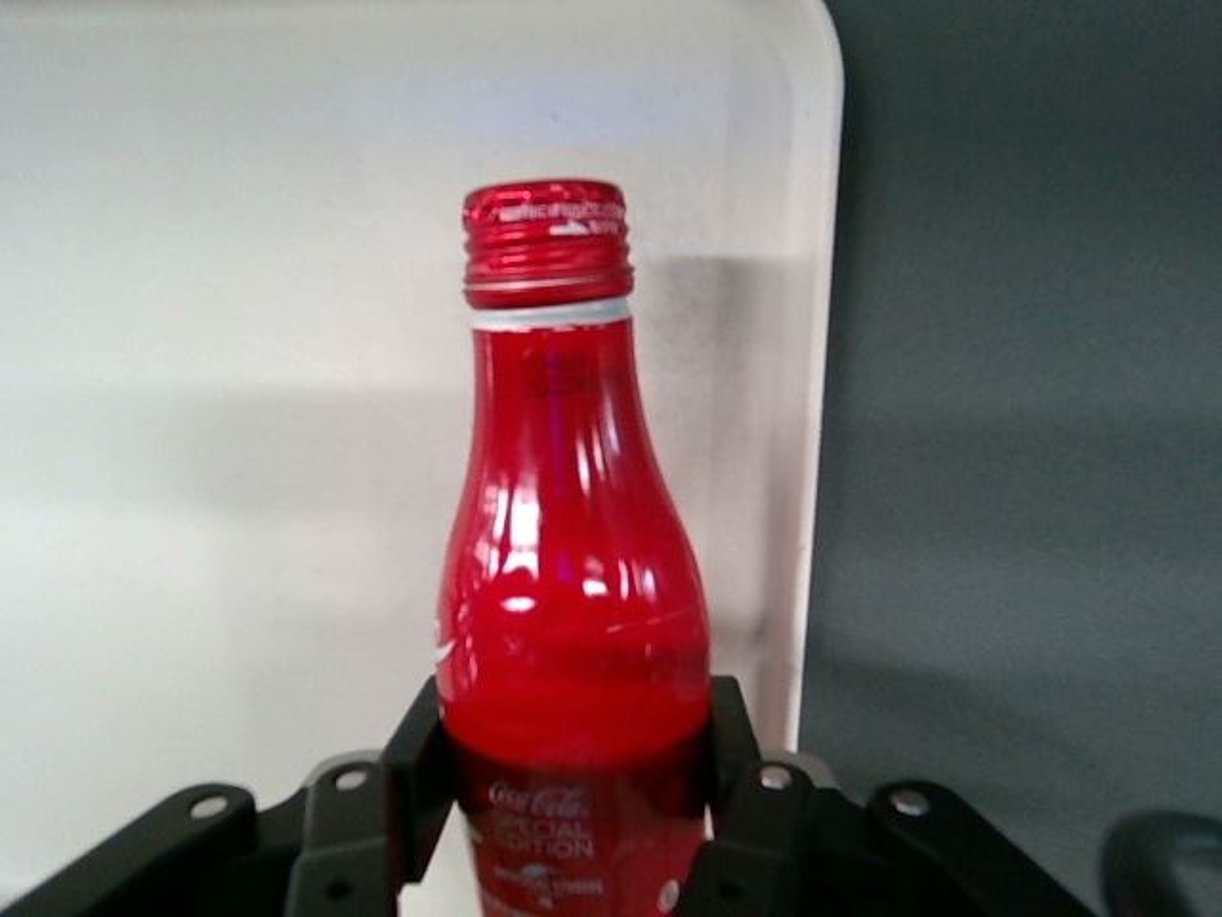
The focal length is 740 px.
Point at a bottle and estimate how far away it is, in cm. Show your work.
Location: (569, 610)
Endpoints: (449, 548), (690, 548)
Size in the image = 690 - 449 = 241 px
Physical size ≈ 4.2 cm
Distance from the camera = focal length · physical size / size in the image = 740 · 4.2 / 241 = 12.9 cm
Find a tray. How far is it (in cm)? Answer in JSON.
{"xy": [235, 180], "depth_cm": 19.9}
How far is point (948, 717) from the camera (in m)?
0.190
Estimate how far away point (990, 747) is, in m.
0.189
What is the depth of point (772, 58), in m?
0.175
